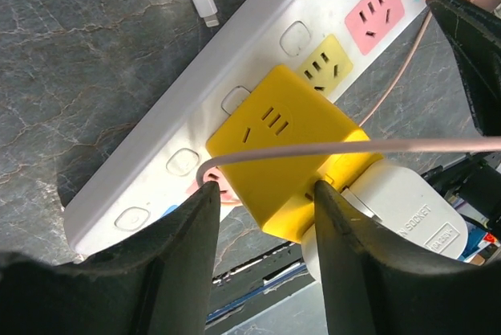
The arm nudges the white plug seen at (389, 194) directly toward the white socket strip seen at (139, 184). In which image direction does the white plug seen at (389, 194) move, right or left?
Left
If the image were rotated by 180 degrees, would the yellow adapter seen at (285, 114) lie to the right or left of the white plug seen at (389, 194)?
Right
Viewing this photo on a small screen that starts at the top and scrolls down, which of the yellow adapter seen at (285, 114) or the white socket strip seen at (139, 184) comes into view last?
The white socket strip
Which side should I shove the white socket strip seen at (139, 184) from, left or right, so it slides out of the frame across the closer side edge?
Right
